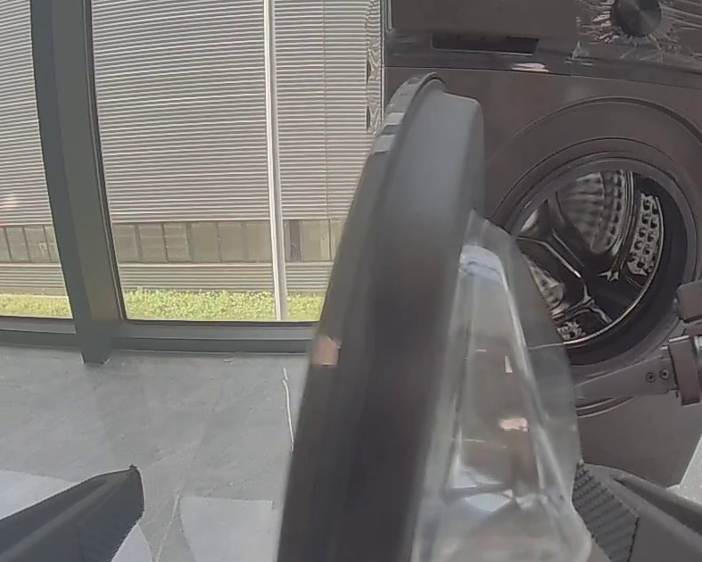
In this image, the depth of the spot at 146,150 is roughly 113.3 cm.
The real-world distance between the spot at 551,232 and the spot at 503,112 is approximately 43.6 cm.
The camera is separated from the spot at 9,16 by 96.5 cm.
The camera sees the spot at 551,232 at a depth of 84.9 cm.
